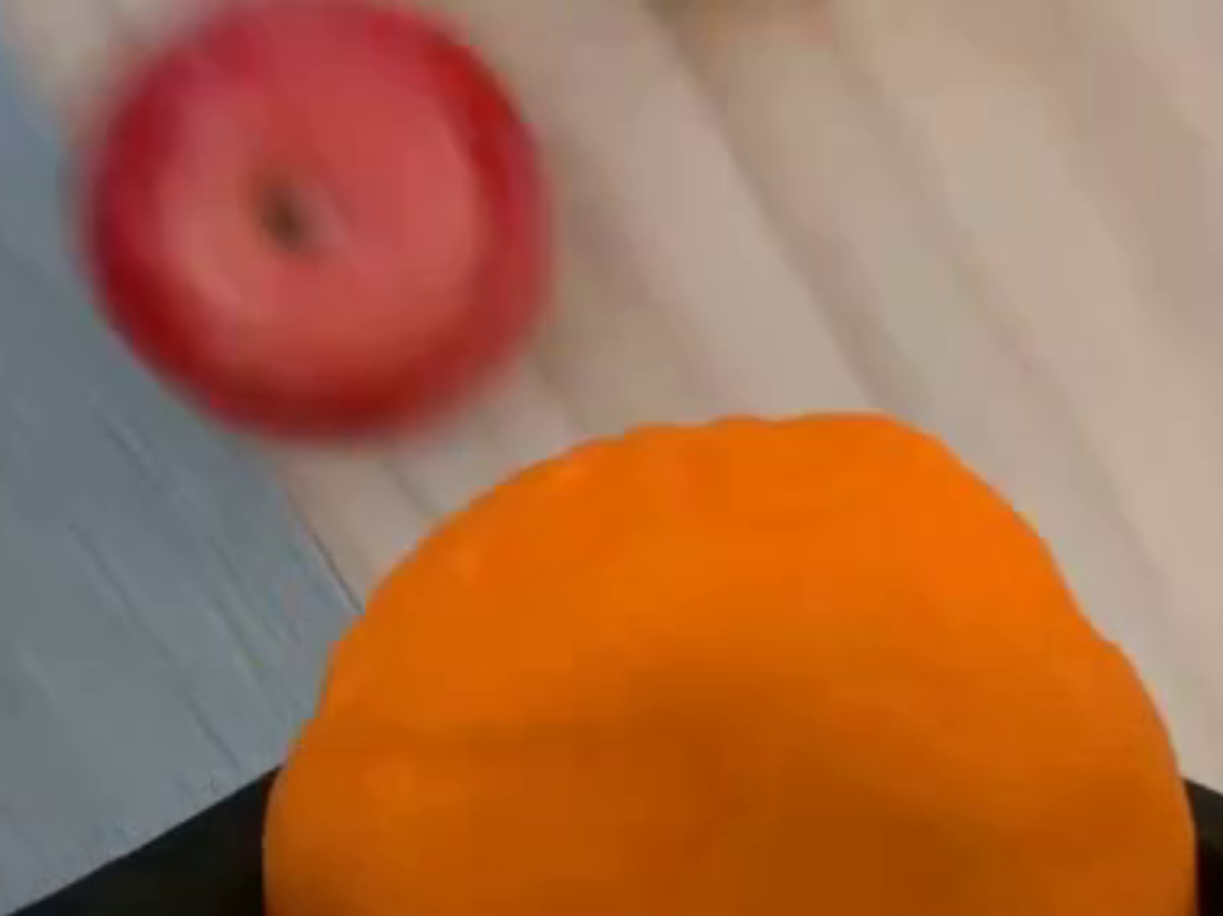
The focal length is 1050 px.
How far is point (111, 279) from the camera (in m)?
0.16
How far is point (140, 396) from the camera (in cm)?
22.5
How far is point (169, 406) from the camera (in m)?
0.23
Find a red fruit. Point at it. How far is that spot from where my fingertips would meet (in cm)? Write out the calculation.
Where the fingertips would meet: pixel (719, 763), depth ≈ 10.9 cm
Red fruit: pixel (312, 182), depth ≈ 15.5 cm
Ahead = object depth − fingertip depth = 15.5 − 10.9 = 4.6 cm
Right of the fingertips ≈ -5.6 cm
Down from the fingertips ≈ -7.8 cm
Distance = √(ahead² + right² + down²) = √(4.6² + (-5.6)² + (-7.8)²) = 10.6 cm
